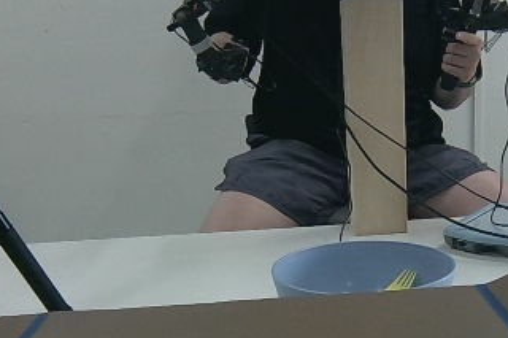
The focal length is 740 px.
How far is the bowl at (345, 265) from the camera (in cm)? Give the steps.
True size ≈ 19.7 cm
Edge pixels: (271, 272), (454, 260)
Apparent size = √((454 − 271)² + (272 − 260)²) = 183 px
Depth = focal length × true size / apparent size = 740 × 19.7 / 183 = 79.7 cm
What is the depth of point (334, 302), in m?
0.660
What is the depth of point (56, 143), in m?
2.404
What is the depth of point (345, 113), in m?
1.225
